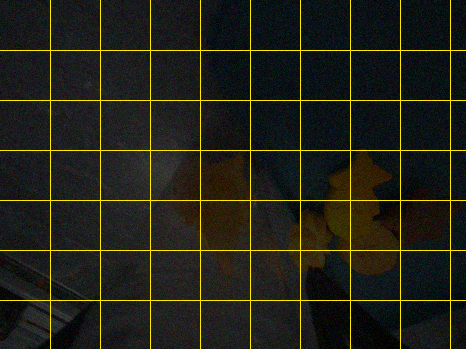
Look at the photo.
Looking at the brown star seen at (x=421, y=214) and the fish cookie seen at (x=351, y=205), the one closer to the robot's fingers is the fish cookie.
